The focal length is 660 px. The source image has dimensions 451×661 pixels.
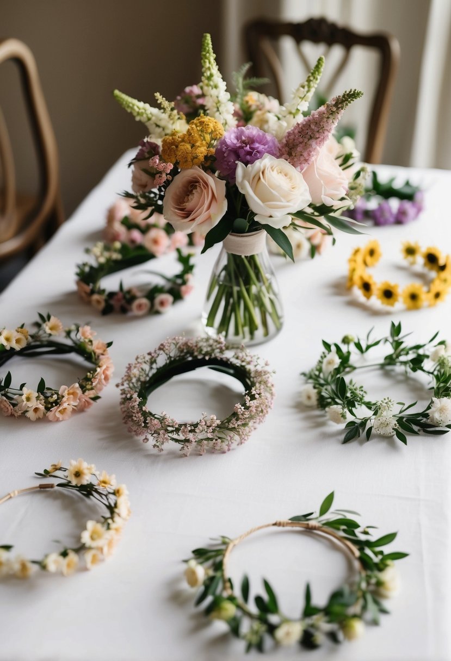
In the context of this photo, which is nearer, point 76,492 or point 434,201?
point 76,492

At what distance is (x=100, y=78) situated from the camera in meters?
2.77

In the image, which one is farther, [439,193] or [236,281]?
[439,193]

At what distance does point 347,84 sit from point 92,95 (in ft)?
3.52

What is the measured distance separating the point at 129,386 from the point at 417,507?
45cm

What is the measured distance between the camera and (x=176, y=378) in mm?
1099

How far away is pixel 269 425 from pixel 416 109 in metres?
1.83

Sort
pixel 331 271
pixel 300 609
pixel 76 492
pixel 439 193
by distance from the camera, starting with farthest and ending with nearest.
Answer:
pixel 439 193
pixel 331 271
pixel 76 492
pixel 300 609

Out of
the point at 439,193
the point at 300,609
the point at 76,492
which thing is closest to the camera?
the point at 300,609

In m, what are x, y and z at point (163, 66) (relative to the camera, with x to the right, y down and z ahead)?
(-0.25, -1.08, 2.71)

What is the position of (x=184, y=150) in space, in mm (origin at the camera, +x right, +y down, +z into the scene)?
(-57, -250, 921)

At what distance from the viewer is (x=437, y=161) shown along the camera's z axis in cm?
250

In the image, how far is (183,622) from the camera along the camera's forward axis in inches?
28.6

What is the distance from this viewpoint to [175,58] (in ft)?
8.84

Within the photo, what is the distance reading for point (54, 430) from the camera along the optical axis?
1004 mm

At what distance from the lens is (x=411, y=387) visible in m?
1.06

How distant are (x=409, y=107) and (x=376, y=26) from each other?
1.02ft

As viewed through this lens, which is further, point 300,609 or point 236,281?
point 236,281

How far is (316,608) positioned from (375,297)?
71 cm

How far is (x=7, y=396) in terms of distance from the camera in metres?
1.03

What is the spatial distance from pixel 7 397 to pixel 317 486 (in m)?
0.49

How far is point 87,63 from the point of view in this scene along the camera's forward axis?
2.75 meters

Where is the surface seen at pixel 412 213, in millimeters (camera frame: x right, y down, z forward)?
(422, -263, 1495)
